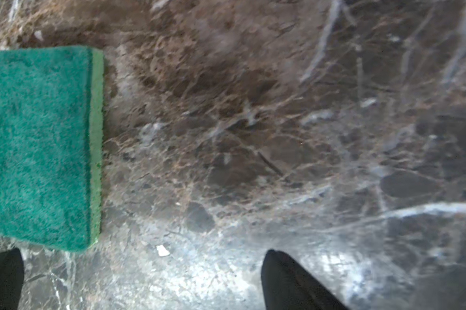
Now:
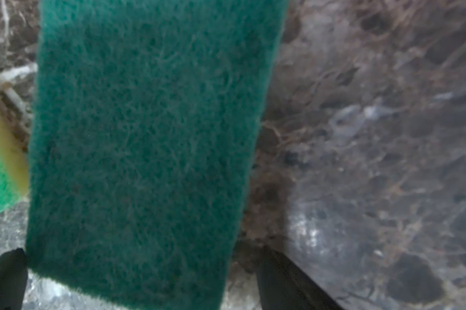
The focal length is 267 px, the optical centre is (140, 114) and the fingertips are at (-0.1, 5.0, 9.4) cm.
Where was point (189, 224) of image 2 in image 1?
[63, 194]
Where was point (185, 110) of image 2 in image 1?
[55, 137]
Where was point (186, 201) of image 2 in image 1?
[61, 182]
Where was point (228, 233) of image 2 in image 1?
[79, 195]
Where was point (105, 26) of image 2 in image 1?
[21, 103]
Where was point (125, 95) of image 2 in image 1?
[32, 134]
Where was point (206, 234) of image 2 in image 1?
[70, 198]
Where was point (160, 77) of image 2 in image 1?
[45, 123]
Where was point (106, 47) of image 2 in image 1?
[22, 113]
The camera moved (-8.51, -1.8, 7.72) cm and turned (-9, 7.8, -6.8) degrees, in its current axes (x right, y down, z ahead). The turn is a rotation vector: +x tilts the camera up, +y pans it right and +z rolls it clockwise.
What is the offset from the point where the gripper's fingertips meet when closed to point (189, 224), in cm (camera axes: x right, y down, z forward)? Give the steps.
Same point in image 1: (63, 194)
Lens distortion: small
Without the rotation = (63, 194) rotated by (9, -7.8, 6.8) degrees = (18, 141)
Disparity in x = 18 - 189 = -171 px
Pixels from centre = 18 - 140 = -122 px
Depth = (focal length * move right - pixels from centre * move ahead) / disparity = (267 * (-8.51) - (-122) * 7.72) / (-171) = (-2272.17 - (-941.84)) / (-171) = -1330.33 / (-171) = 7.8 cm
Right of the camera: about 1.4 cm
Down from the camera: about 3.0 cm
Offset = (right, down, depth) - fingertips = (1.4, 3.0, 7.8) - (-0.1, 5.0, 9.4) = (1.5, -2.0, -1.6) cm
Between the fingers? no
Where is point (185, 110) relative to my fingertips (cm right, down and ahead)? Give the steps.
Same point in image 1: (55, 137)
Lens distortion: small
Without the rotation = (55, 137) rotated by (9, -7.8, 6.8) degrees = (13, 82)
Disparity in x = 13 - 185 = -172 px
Pixels from centre = 13 - 140 = -127 px
Depth = (focal length * move right - pixels from centre * move ahead) / disparity = (267 * (-8.51) - (-127) * 7.72) / (-172) = (-2272.17 - (-980.44)) / (-172) = -1291.73 / (-172) = 7.5 cm
Right of the camera = (x - centre x) * depth / focal length = (185 - 140) * 7.5 / 267 = 1.3 cm
Down from the camera = (y - centre y) * depth / focal length = (110 - 114) * 7.5 / 267 = -0.1 cm
Offset = (right, down, depth) - fingertips = (1.3, -0.1, 7.5) - (-0.1, 5.0, 9.4) = (1.4, -5.1, -1.9) cm
Between the fingers? no
